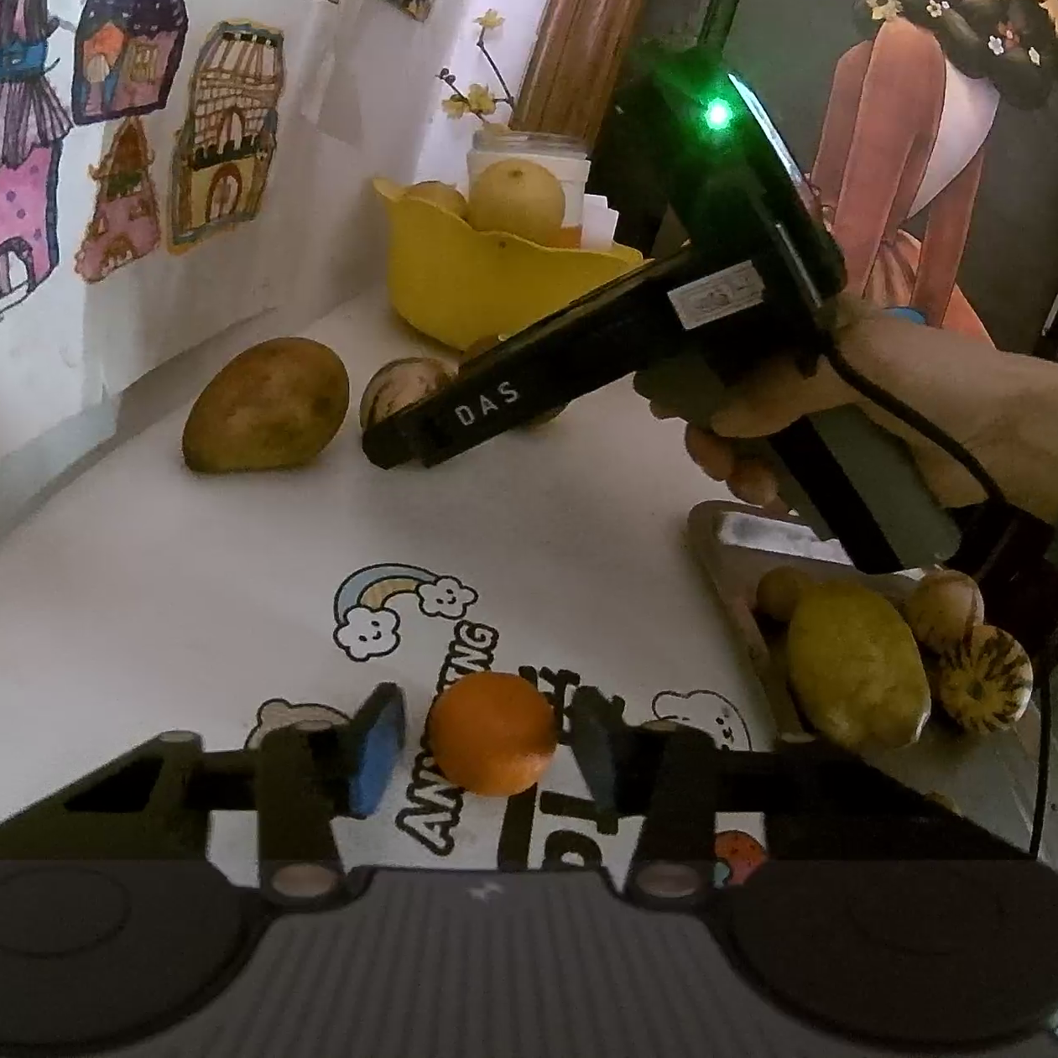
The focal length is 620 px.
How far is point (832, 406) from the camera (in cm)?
16.3
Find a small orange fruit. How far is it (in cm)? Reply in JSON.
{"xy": [494, 733], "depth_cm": 14.7}
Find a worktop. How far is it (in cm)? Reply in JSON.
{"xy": [104, 639], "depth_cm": 15.4}
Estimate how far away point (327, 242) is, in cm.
35.7
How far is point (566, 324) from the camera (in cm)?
15.9
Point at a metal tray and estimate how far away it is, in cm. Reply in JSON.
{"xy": [742, 547], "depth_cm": 30.2}
